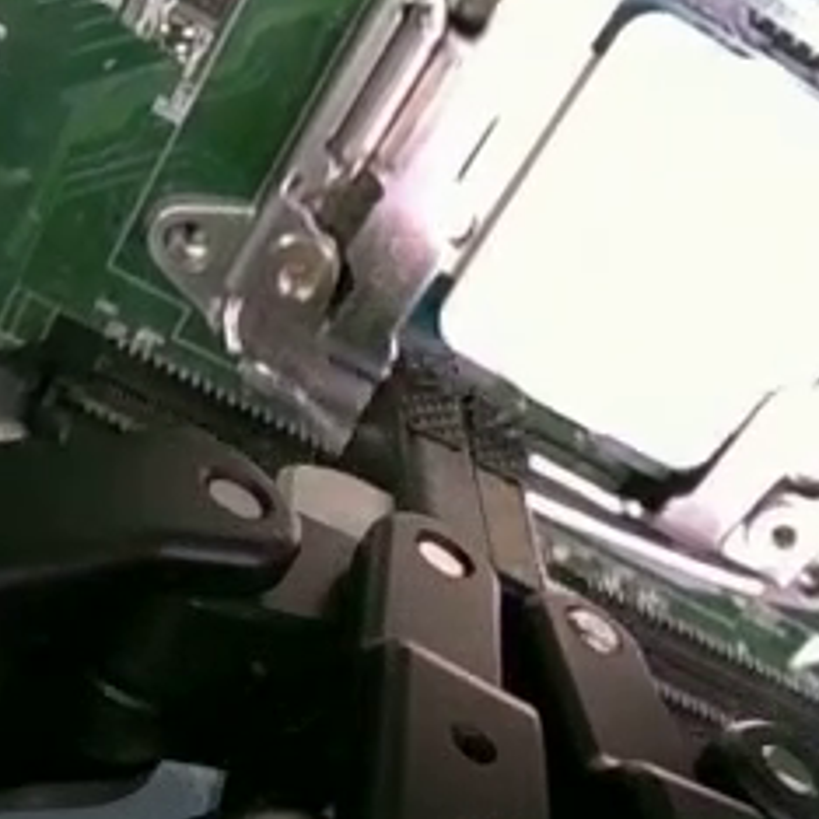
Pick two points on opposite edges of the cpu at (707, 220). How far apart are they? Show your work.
Physical span ≈ 4.4 cm
Endpoints: (577, 422), (798, 81)
Span in the image = √((798 - 577)² + (422 - 81)²) = 406 px
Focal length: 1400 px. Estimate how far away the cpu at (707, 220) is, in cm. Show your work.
Depth = focal length × physical span / span in the image = 1400 × 4.4 / 406 = 15.2 cm
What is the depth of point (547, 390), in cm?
16.3
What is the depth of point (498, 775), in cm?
9.1
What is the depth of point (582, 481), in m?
0.174
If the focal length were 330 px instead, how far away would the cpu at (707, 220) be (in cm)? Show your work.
Depth = focal length × physical span / span in the image = 330 × 4.4 / 406 = 3.6 cm
